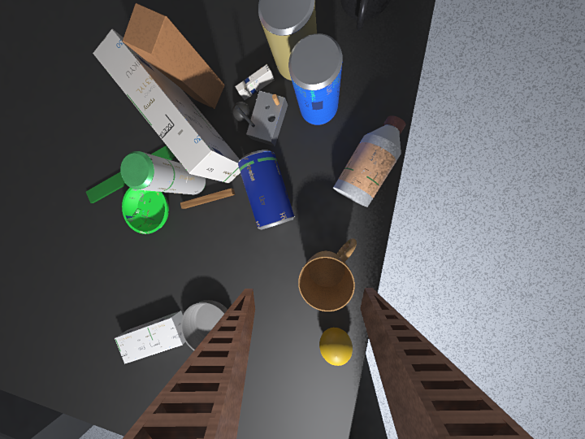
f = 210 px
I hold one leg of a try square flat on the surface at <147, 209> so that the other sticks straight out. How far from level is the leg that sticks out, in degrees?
90

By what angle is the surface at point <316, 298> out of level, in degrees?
86

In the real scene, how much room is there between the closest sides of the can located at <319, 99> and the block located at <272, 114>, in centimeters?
2.3

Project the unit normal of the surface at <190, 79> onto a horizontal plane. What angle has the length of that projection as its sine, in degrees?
90

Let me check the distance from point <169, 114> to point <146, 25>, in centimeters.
9.9

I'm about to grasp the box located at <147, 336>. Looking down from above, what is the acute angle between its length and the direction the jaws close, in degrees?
22

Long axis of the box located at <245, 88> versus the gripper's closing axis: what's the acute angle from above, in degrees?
28

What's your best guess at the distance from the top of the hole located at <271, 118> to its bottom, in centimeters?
1.6

